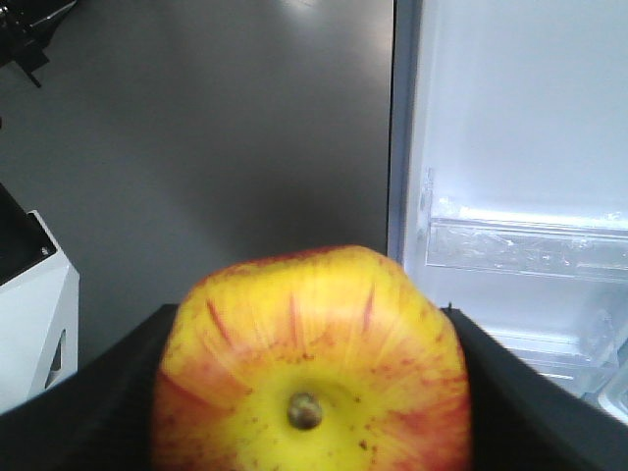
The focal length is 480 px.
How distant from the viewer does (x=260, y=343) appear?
8.8 cm

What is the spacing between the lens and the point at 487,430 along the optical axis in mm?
86

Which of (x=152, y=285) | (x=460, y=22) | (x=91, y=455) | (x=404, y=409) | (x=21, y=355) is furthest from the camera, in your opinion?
(x=152, y=285)

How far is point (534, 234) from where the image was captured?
513 millimetres

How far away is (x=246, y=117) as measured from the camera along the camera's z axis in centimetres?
158.7

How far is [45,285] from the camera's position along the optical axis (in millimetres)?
519

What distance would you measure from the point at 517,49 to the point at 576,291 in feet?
1.273

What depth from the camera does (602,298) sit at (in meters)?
0.669

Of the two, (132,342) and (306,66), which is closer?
(132,342)

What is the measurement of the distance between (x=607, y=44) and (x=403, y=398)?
44.6cm

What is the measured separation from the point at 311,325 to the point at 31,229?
542 mm

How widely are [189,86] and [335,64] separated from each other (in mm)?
488

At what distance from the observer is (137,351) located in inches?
3.61

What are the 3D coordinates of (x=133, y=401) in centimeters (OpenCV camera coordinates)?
(-3.0, 3.1, 8.2)

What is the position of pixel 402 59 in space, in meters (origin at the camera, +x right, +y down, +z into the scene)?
(0.082, -0.148, 0.451)

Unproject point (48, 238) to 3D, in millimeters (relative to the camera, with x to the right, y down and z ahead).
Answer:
(-297, 22, 546)

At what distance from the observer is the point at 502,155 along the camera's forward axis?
0.519 m

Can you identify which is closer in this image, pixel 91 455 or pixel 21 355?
pixel 91 455

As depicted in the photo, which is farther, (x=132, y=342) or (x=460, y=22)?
(x=460, y=22)

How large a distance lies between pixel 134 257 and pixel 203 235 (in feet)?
0.791

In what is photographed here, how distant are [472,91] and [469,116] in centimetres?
2.8

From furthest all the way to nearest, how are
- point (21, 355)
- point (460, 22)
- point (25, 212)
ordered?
point (25, 212) → point (21, 355) → point (460, 22)

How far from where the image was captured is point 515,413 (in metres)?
0.076
